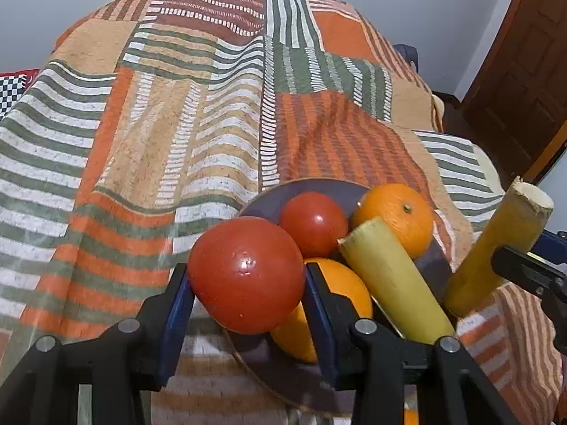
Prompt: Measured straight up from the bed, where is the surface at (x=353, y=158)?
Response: Its height is 0.0 cm.

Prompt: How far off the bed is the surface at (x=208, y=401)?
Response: Its height is 1.9 cm.

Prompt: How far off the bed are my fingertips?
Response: The drop is 7.2 cm.

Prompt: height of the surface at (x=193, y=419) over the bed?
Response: It's 1.9 cm up.

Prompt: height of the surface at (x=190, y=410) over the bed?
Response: Its height is 1.8 cm.

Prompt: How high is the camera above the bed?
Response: It's 19.9 cm up.

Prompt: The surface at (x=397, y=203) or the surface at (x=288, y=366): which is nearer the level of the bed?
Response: It's the surface at (x=288, y=366).

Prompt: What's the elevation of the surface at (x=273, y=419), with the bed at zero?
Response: It's 2.3 cm up.

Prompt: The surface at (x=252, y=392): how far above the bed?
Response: It's 2.1 cm up.

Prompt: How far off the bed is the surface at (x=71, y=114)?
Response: It's 0.0 cm up.

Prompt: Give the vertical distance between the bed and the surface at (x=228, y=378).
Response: Its height is 2.0 cm.

